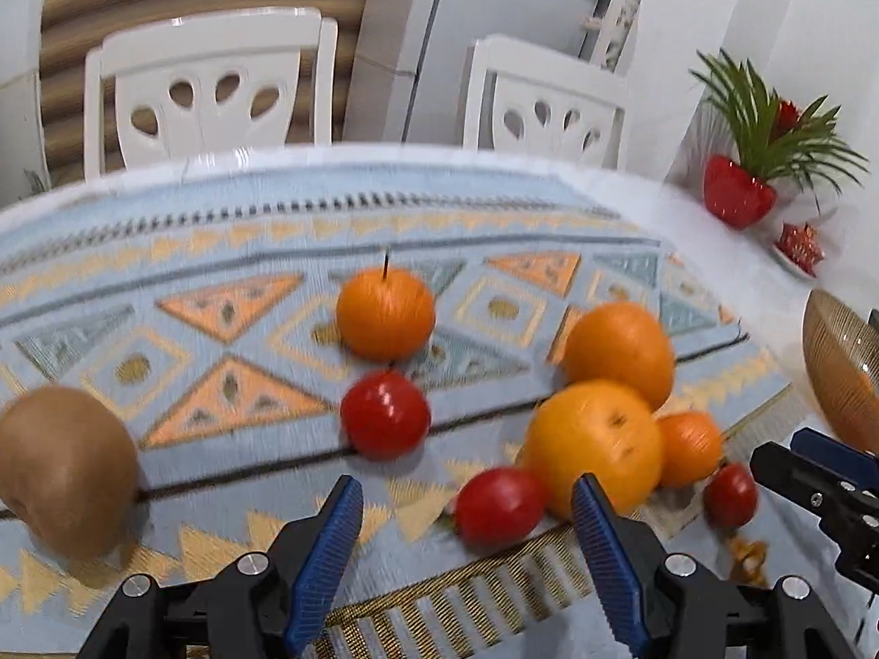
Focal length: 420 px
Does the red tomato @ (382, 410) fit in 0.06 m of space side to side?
Yep.

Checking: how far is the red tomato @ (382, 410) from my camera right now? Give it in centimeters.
14.6 cm from the camera.

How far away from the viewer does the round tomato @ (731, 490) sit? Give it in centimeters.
Looks like 16.7 cm.

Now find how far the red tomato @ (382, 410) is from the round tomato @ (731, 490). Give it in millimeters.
Roughly 163 mm.

